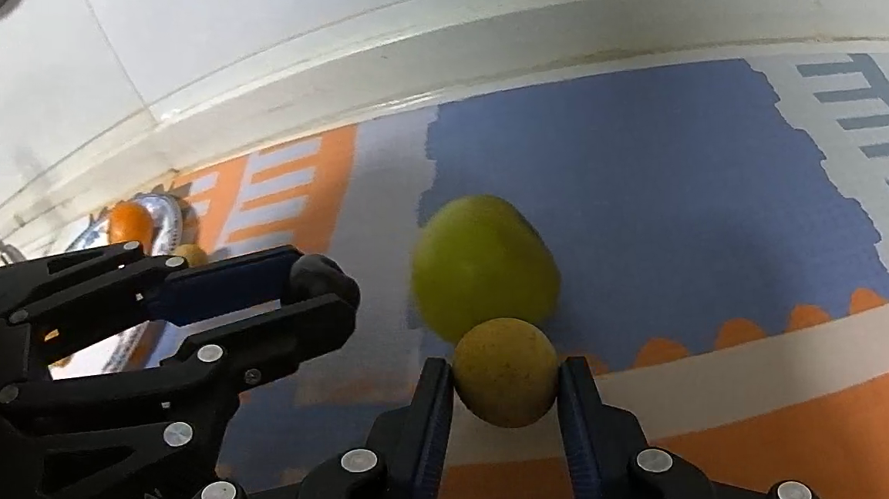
Q1. Told to pick the object farther left in the photo, which should the robot choose: the small orange near (131,222) or the large fruit near (482,264)?
1) the large fruit
2) the small orange
A1. 2) the small orange

Q2. If the small orange near (131,222) were shoved to the left across the picture, would it head toward the edge or the middle?
1) the edge
2) the middle
A2. 1) the edge

Q3. If the speckled yellow-brown round fruit near (503,365) and the small orange near (131,222) were towed in a line straight toward the camera, would the small orange near (131,222) be in front?
1) no
2) yes
A3. 1) no

Q4. To get the small orange near (131,222) sharp after focusing on the large fruit near (482,264), would the focus have to move closer in?
1) yes
2) no
A4. 2) no

Q5. Suppose the photo is turned upside down. Does the large fruit near (482,264) end up nearer the top than the speckled yellow-brown round fruit near (503,365)?
1) no
2) yes
A5. 1) no

